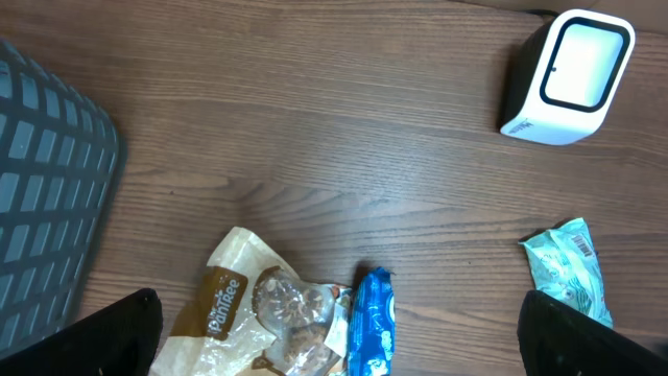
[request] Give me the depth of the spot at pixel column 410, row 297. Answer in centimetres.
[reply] Around 39.7 cm
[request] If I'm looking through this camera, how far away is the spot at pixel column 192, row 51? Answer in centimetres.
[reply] Around 40.0 cm
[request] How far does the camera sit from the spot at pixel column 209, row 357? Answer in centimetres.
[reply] Around 33.5 cm
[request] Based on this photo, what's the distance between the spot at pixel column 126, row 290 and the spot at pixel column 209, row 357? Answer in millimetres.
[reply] Around 132 mm
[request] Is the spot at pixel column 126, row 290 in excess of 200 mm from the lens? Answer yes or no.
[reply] Yes
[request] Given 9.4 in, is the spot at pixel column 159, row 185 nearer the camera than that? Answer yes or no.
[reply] No
